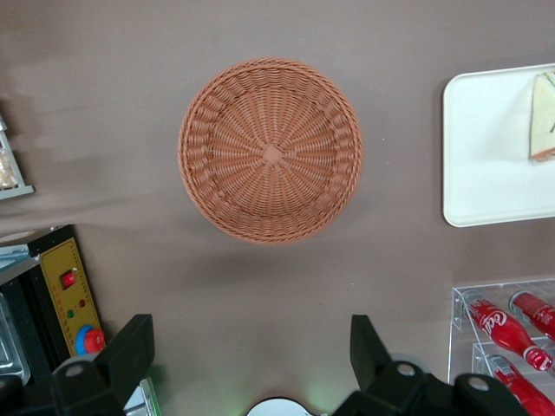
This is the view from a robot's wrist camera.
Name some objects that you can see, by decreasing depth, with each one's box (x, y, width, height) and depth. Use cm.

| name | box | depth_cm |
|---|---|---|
| clear plastic bin | [448, 278, 107, 123] | 67.8 |
| red soda bottle | [509, 291, 46, 50] | 62.2 |
| white rectangular tray | [443, 63, 112, 164] | 59.8 |
| round wicker basket | [179, 58, 183, 186] | 57.9 |
| gray rack | [0, 116, 34, 84] | 56.6 |
| red soda bottle | [463, 290, 90, 81] | 53.7 |
| red soda bottle | [486, 355, 69, 61] | 52.6 |
| black and yellow oven | [0, 225, 104, 157] | 51.7 |

